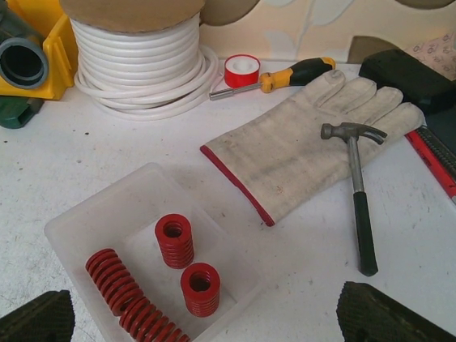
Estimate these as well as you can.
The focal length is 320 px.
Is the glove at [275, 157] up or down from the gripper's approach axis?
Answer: Down.
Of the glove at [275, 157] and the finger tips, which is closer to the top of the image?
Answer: The glove at [275, 157].
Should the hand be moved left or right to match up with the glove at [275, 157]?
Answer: Right.
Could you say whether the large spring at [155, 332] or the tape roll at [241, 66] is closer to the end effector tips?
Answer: The large spring.
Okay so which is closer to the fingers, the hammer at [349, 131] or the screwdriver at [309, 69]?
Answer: The hammer.
